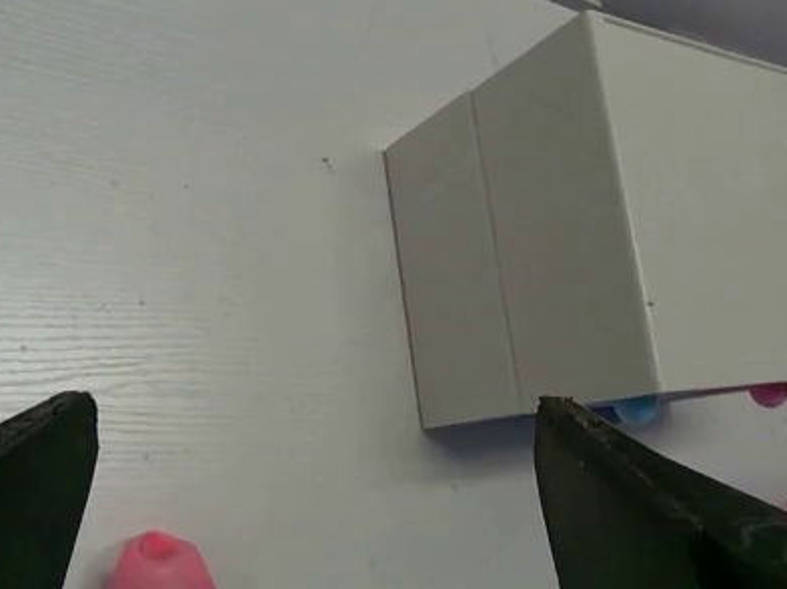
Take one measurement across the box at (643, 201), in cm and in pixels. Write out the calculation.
True span ≈ 17.0 cm
Endpoints: (622, 21), (667, 395)
Span in the image = √((667 - 622)² + (395 - 21)²) = 377 px
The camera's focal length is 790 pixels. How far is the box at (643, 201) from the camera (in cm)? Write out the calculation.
Depth = focal length · true span / span in the image = 790 · 17.0 / 377 = 35.6 cm
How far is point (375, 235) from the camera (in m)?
0.463
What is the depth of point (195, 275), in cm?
39.8
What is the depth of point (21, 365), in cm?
34.5
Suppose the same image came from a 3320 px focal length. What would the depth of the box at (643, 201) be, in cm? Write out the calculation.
Depth = focal length · true span / span in the image = 3320 · 17.0 / 377 = 149.7 cm
